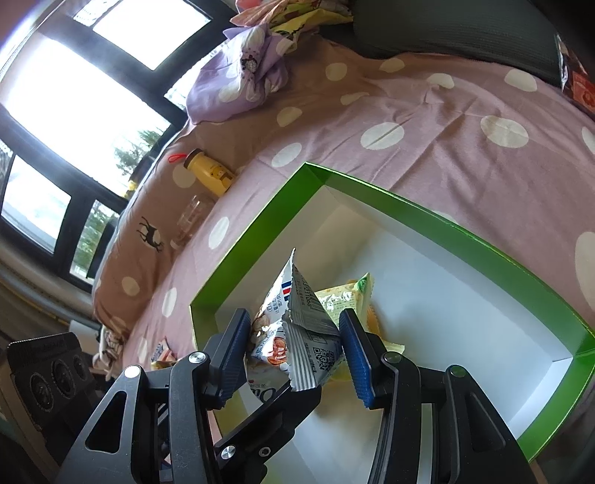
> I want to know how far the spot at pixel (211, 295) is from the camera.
237 millimeters
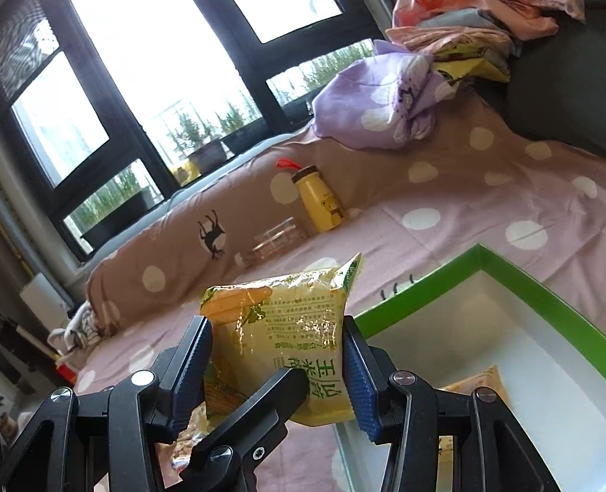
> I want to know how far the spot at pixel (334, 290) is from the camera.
110 millimeters
